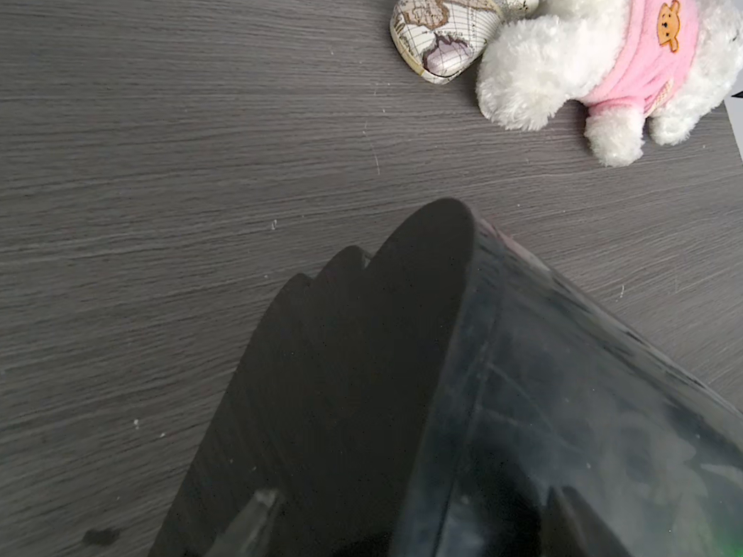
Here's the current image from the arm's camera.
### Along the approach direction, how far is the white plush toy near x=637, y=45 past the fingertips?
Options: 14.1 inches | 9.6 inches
14.1 inches

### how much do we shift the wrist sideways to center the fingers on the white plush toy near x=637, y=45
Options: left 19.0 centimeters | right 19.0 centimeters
right 19.0 centimeters

